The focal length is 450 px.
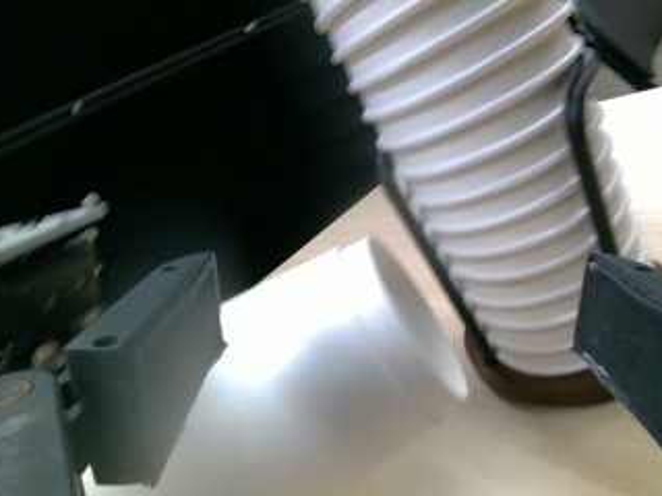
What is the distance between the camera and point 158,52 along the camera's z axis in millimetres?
1127

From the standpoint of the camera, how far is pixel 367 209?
1.874 ft

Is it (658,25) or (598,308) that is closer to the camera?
(598,308)

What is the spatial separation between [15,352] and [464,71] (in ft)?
0.666

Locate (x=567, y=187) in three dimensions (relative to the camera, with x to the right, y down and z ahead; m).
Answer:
(0.085, -0.022, 0.157)

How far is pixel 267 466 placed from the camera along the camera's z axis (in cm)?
12.3

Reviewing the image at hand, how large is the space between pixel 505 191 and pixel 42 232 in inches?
7.71

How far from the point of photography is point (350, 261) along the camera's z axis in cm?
12.9

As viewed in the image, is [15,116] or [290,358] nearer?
[290,358]

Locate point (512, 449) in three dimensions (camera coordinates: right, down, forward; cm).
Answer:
(7.8, 8.7, 18.9)

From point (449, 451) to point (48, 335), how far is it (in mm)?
186

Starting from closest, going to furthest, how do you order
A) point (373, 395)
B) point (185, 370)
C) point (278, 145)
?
point (185, 370), point (373, 395), point (278, 145)

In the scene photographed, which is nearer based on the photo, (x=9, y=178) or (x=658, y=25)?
(x=658, y=25)

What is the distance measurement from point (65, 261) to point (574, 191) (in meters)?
0.219

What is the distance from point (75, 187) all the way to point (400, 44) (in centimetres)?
113.7

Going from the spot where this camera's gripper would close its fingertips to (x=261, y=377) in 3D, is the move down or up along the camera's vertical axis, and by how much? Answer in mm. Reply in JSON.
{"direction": "down", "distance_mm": 28}

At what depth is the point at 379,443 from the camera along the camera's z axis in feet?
0.404

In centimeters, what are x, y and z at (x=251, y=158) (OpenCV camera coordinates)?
(-22.4, -25.6, 129.4)

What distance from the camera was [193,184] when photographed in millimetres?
1229

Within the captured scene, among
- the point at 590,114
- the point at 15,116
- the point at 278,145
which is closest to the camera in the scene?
the point at 590,114

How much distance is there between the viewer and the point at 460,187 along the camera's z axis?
166mm

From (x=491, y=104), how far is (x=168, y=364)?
0.418 feet

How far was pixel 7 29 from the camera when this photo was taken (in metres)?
0.964

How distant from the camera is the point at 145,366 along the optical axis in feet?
0.227

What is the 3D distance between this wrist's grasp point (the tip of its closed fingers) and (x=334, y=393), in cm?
3.5

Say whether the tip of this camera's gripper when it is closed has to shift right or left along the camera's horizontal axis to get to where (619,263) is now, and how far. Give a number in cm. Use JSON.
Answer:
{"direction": "right", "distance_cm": 4.0}

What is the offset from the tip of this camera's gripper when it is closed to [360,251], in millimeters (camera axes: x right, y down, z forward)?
(-7, -5, 19)
